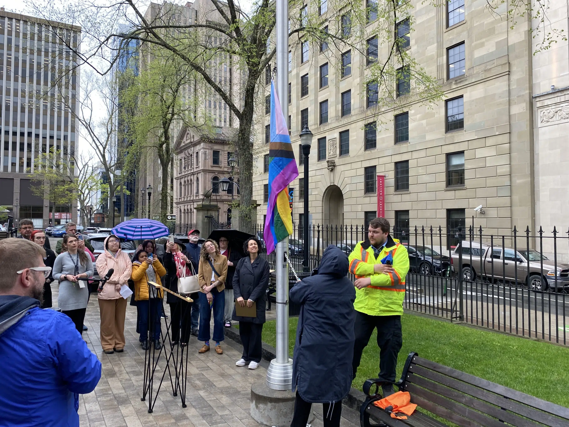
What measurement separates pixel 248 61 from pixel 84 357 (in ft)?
37.0

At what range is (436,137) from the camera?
25141 mm

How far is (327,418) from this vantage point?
3.74m

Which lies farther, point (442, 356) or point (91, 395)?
point (442, 356)

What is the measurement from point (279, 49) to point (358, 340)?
148 inches

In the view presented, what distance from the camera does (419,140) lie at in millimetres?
26172

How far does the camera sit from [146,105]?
2419cm

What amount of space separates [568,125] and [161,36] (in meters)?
19.8

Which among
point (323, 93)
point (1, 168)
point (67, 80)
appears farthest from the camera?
point (1, 168)

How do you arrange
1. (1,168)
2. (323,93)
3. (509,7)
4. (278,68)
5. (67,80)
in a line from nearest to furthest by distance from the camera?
(278,68) < (67,80) < (509,7) < (323,93) < (1,168)

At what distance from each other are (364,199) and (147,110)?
16583 mm

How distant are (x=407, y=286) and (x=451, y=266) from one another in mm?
2056

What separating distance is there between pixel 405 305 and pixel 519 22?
18.2 m

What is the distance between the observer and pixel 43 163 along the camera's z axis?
49000mm

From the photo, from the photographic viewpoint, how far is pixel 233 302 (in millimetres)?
8453

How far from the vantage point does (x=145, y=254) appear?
7422mm

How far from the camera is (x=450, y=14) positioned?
2450 cm

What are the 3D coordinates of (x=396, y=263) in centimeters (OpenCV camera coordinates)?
(136, 61, 483)

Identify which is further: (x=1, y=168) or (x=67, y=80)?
(x=1, y=168)

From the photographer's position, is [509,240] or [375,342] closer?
[375,342]

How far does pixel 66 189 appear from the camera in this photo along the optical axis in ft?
181

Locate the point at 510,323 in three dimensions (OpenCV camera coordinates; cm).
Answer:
(473, 230, 830)

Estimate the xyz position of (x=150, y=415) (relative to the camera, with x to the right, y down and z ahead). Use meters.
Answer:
(-1.60, 2.42, 4.75)
